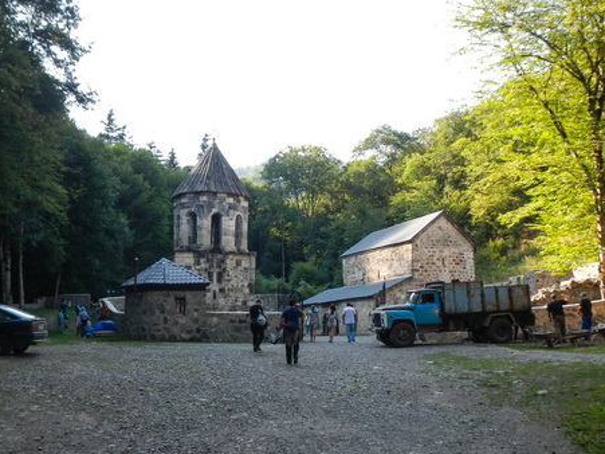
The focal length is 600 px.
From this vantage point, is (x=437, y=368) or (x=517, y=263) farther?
(x=517, y=263)

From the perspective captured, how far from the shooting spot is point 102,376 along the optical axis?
40.8 ft

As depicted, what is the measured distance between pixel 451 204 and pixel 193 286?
36.5 m

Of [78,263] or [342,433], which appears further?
[78,263]

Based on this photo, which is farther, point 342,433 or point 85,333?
point 85,333

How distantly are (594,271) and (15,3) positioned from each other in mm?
31072

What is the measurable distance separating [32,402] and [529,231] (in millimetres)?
47303

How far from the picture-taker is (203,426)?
324 inches

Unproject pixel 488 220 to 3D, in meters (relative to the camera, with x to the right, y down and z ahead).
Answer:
(15.23, -0.47, 50.39)

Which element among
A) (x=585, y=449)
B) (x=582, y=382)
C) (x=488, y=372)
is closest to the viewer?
(x=585, y=449)

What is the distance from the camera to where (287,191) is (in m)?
74.9

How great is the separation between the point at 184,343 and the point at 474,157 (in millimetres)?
32431

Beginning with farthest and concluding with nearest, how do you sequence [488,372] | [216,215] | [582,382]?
[216,215] → [488,372] → [582,382]

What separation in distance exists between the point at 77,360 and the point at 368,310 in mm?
25389

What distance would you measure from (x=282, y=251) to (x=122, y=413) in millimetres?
62677

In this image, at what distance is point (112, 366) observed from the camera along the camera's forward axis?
14445 mm

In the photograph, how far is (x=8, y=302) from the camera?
30327 millimetres

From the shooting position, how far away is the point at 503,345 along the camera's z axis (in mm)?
21261

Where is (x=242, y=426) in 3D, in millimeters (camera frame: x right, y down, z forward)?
(-845, 2785, 8278)

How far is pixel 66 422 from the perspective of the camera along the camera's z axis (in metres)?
8.24

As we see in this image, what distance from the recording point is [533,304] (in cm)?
2894

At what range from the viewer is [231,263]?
3860 cm

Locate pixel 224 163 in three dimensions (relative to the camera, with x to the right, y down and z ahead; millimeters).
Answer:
(-5396, -4400, 41231)
